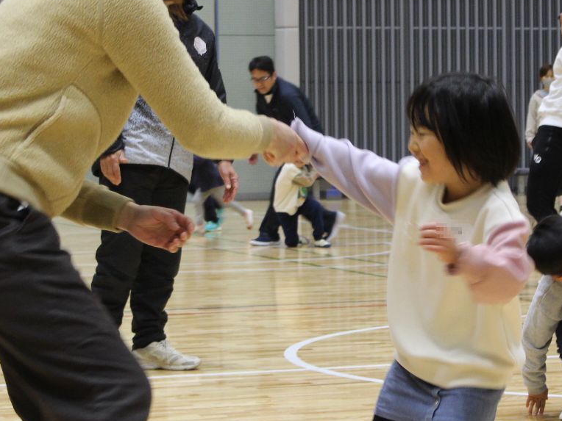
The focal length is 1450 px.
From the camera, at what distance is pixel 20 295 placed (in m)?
2.61

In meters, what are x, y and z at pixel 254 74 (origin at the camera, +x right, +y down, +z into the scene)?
(-0.20, -1.08, 11.56)

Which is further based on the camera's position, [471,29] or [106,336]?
[471,29]

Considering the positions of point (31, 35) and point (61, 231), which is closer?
point (31, 35)

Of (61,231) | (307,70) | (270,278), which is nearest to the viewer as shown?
(270,278)

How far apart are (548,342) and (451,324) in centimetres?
225

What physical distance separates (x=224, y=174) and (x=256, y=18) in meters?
15.0

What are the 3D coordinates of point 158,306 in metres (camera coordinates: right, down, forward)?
(-0.54, 0.43, 6.49)

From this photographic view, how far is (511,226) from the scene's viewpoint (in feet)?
9.39

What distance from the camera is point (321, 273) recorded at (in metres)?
10.7

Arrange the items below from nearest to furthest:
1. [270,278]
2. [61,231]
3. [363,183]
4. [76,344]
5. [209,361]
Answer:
1. [76,344]
2. [363,183]
3. [209,361]
4. [270,278]
5. [61,231]

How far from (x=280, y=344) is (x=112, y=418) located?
4650 mm

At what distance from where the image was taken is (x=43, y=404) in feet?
8.64

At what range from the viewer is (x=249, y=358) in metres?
6.77

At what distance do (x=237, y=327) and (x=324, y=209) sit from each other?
5.35m

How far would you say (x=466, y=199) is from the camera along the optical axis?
3052 millimetres

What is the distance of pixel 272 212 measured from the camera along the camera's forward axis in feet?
42.2

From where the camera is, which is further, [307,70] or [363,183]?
[307,70]

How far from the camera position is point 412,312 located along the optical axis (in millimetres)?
3074

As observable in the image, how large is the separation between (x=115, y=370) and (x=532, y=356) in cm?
286

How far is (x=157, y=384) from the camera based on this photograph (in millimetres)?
6097

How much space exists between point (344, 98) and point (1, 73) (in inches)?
712

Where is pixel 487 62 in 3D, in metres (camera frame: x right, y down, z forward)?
(3.03, -2.17, 21.14)
